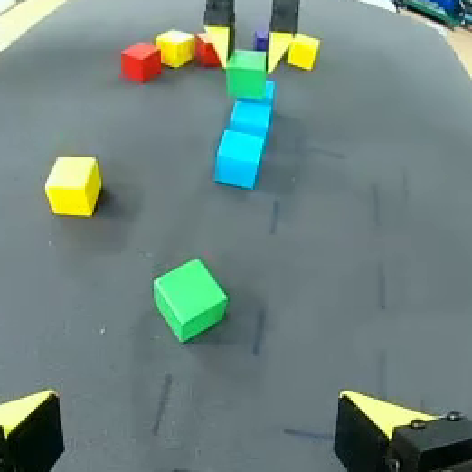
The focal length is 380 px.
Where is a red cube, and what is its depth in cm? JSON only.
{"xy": [141, 58], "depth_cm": 33.4}
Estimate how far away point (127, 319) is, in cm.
22.7
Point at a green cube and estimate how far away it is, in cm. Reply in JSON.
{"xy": [246, 69], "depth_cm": 26.7}
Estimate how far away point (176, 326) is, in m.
0.21
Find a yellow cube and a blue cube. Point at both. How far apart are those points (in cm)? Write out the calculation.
Yellow cube: at (75, 181), depth ≈ 24.1 cm
Blue cube: at (239, 154), depth ≈ 26.6 cm
Gap in the image plane ≈ 11.4 cm
Depth gap = 26.6 − 24.1 = 2.5 cm
Total distance = √(gap in the image plane² + depth gap²) = √(11.4² + 2.5²) = 11.7 cm
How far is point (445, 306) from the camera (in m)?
0.24
